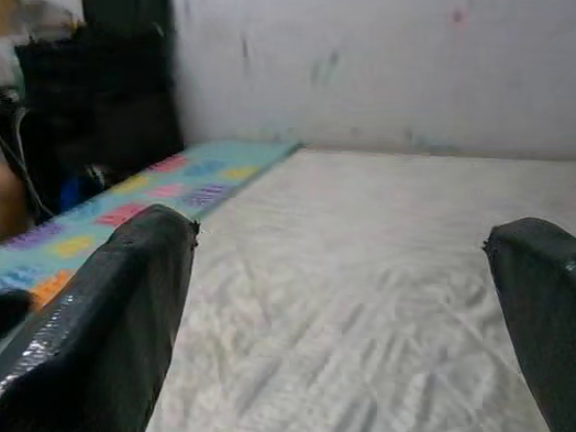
Along the viewing direction, how far away is the spot at pixel (200, 202)? Give it in inches. Format: JSON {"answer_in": 51}
What distance is there between the spot at pixel (334, 318) and the spot at pixel (200, 202)? Give it in inches. Format: JSON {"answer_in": 26}
Depth-wise, which is further back, the spot at pixel (109, 294) or the spot at pixel (455, 378)? Format: JSON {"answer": "spot at pixel (455, 378)"}
Depth of the spot at pixel (385, 362) from the viewer? Give it in inches. Format: JSON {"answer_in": 26}
Which is further into the scene, the spot at pixel (306, 248) or the spot at pixel (334, 318)? Format: JSON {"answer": "spot at pixel (306, 248)"}
In this picture, how far from the camera is the spot at pixel (241, 377)? Give it in inches. Format: JSON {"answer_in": 27}
Please determine how far apart the spot at pixel (385, 362) and the spot at pixel (306, 248) are. Give it in inches. Format: JSON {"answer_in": 14}
